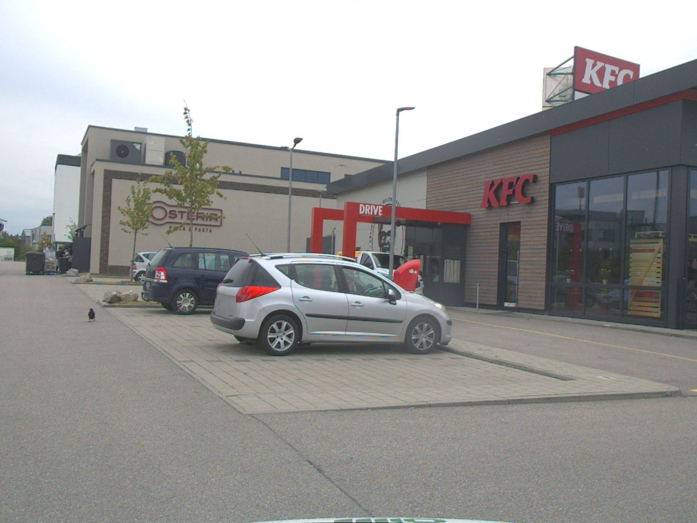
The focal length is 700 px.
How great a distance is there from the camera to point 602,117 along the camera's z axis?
67.9 feet

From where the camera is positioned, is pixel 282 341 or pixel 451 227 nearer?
pixel 282 341

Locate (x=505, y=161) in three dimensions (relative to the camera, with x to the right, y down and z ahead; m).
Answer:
(5.60, -3.40, 25.12)

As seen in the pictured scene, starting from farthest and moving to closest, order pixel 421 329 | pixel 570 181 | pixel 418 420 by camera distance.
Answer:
pixel 570 181 → pixel 421 329 → pixel 418 420

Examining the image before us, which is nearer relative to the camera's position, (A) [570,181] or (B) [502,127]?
(A) [570,181]

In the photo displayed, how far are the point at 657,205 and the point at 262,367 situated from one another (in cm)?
2070

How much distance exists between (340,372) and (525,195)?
1605 centimetres

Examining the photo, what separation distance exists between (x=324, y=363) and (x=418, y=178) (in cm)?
2168

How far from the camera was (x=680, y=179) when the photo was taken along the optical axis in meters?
18.4

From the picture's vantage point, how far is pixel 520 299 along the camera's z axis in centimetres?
2382

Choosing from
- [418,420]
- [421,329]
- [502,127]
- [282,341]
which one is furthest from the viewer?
[502,127]

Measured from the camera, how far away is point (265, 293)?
34.7ft

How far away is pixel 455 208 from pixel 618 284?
8925mm

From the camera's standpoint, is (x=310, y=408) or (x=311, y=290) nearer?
(x=310, y=408)

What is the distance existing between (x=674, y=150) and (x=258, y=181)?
33690 mm

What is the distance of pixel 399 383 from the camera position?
8583mm

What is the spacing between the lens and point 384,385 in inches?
334

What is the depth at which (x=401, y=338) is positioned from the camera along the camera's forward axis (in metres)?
11.6

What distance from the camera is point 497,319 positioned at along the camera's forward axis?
19952 millimetres

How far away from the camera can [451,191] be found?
2822 centimetres

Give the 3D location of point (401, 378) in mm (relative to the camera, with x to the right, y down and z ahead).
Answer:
(692, 1442, 9115)

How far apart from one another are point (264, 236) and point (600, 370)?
1575 inches

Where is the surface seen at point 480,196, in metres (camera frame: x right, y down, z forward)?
(4.97, -2.33, 26.38)
